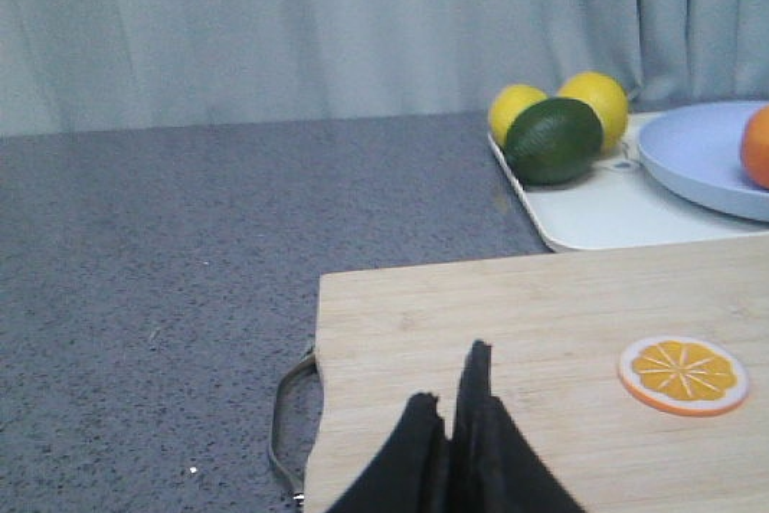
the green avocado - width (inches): 3.1
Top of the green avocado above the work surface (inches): 2.4
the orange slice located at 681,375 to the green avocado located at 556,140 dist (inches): 10.5
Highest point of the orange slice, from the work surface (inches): 0.6
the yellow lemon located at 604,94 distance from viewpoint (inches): 23.9
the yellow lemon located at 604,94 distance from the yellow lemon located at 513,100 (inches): 3.1
